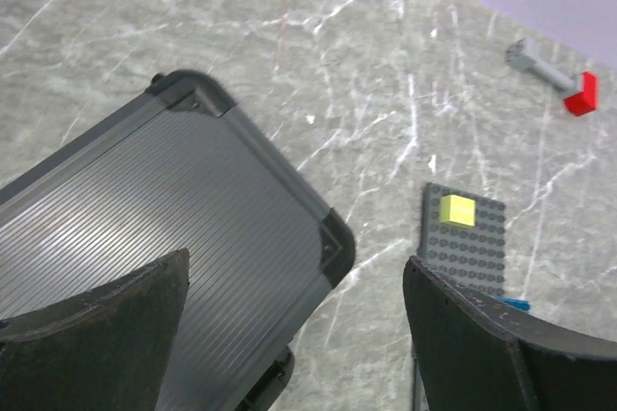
Input: How far should the hand move laterally to line up with the lime brick at 456,206 (inches)? Round it.
Output: right 7 inches
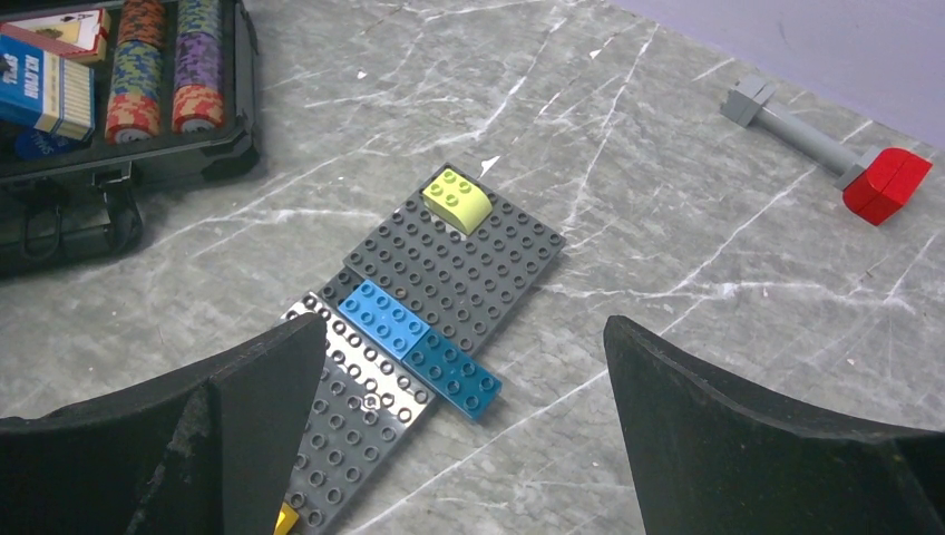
Input: How far should the hand move laterally to line up with the hammer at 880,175 (inches)? Round it.
Output: right 14 inches
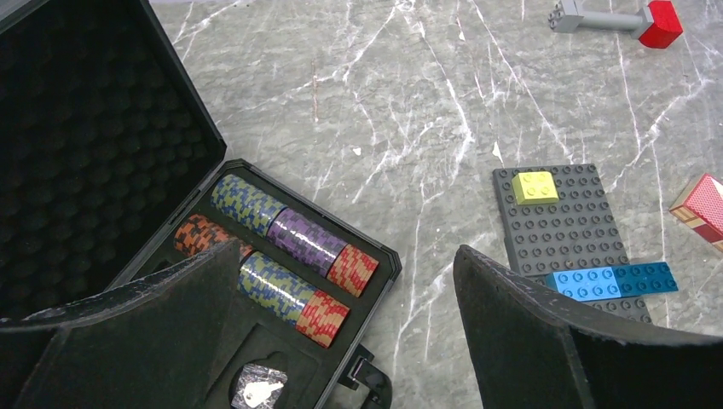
Input: How far should the hand move laterally to line up with the case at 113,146 (inches)? Round it.
Output: left 7 inches
